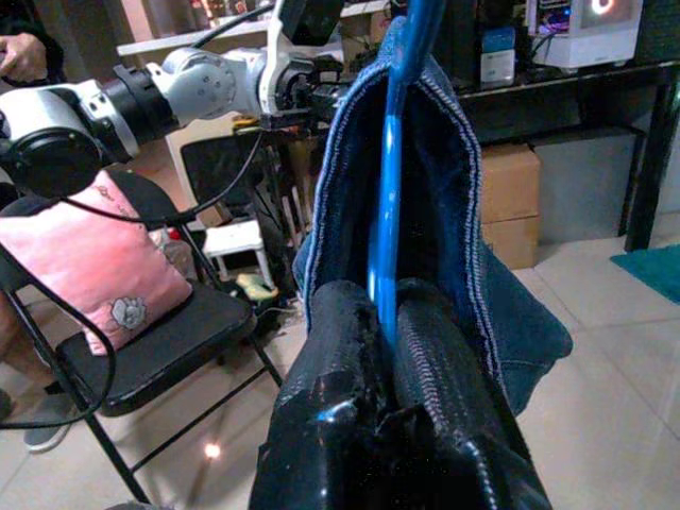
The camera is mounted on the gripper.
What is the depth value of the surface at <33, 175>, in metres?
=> 0.302
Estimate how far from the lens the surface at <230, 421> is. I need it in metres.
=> 1.189
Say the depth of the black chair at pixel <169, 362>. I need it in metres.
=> 0.887
